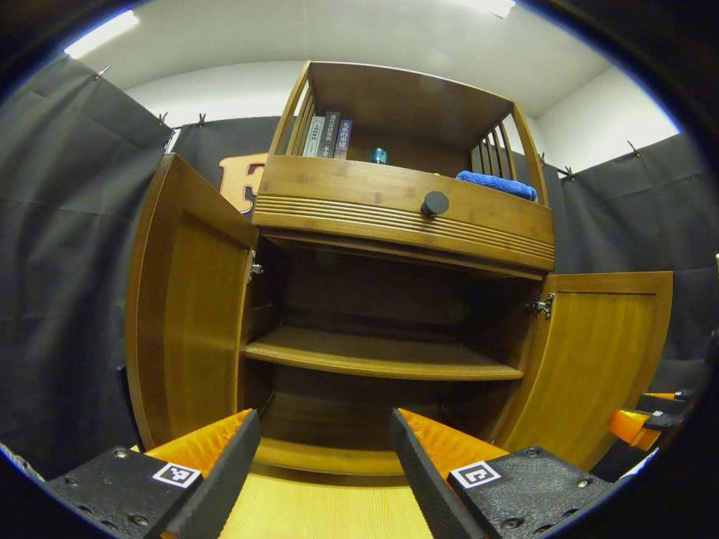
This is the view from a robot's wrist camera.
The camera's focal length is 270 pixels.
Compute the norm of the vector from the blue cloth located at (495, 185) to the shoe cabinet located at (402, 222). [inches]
About 9.5 in
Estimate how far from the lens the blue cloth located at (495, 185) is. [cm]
About 45.7 cm
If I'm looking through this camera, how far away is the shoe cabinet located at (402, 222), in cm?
About 40.1 cm
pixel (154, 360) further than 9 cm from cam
Yes
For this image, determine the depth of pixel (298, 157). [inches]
About 15.9 in
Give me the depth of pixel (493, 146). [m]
About 0.686 m
